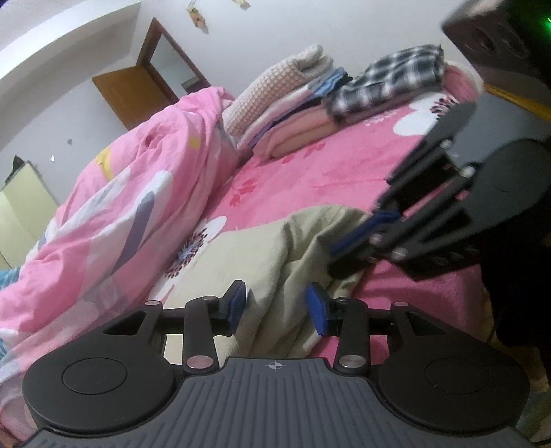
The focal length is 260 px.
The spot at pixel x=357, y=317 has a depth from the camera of 4 inches.
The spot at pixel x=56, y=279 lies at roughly 13 inches from the camera.
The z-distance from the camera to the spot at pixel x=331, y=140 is 20 inches.
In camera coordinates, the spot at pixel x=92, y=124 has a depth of 81 inches.
